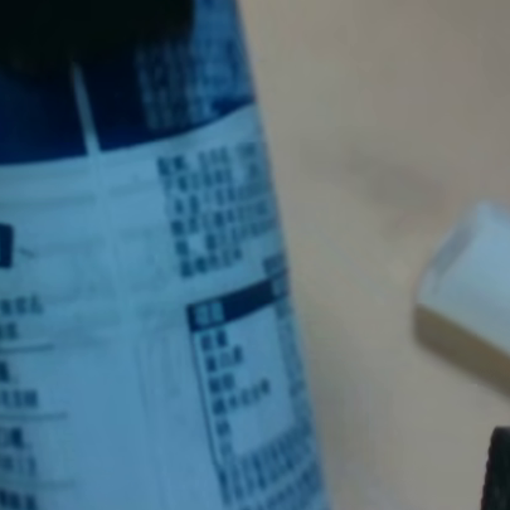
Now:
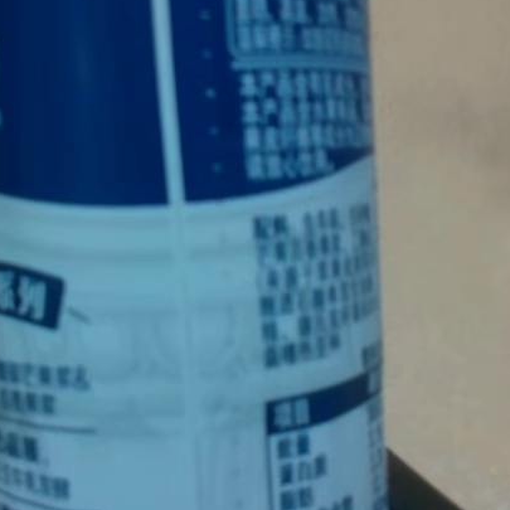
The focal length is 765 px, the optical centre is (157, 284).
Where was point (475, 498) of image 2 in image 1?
[363, 497]
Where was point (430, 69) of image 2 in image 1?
[324, 115]
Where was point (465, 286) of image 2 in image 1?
[354, 307]
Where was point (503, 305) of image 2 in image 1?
[387, 324]
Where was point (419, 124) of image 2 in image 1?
[315, 162]
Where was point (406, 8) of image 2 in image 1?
[303, 59]
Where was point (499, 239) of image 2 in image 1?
[384, 266]
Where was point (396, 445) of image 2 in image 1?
hidden
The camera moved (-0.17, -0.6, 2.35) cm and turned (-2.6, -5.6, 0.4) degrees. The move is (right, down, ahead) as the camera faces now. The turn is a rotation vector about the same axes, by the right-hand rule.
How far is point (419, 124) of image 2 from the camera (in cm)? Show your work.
Match in image 1: (315, 162)
Lens distortion: small
Without the rotation = (315, 162) rotated by (2.6, 5.6, -0.4) degrees = (396, 121)
Shift in x = 396 - 419 = -23 px
Pixels from centre = 396 - 157 = 239 px
Depth = (focal length * move right - pixels from centre * move ahead) / shift = (765 * (-0.17) - 239 * 2.35) / (-23) = (-130.05 - 561.65) / (-23) = -691.7 / (-23) = 30.1 cm
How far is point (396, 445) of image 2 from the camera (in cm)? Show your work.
Match in image 1: hidden, so can't triangulate
Estimated depth ≈ 27.8 cm
